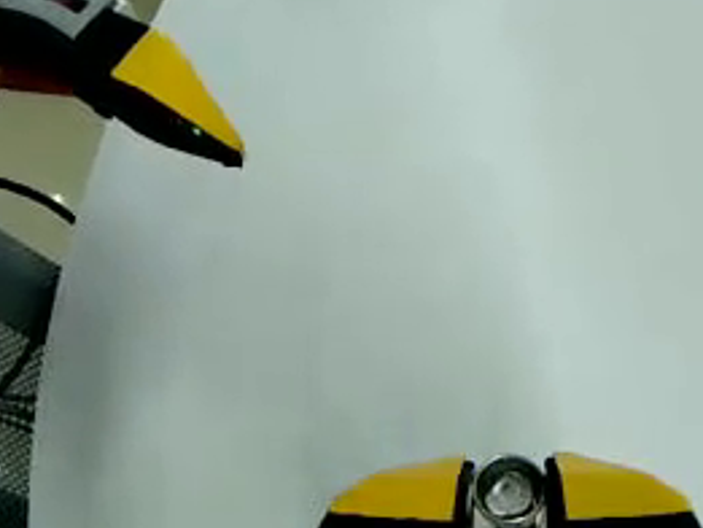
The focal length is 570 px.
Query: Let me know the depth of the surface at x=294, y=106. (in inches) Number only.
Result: 12.3
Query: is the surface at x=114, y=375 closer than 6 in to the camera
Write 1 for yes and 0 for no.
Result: 0
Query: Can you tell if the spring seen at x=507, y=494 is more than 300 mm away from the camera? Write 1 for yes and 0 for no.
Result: 0
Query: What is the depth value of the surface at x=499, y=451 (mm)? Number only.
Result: 185
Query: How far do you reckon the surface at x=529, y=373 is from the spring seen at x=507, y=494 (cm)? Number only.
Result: 7.9
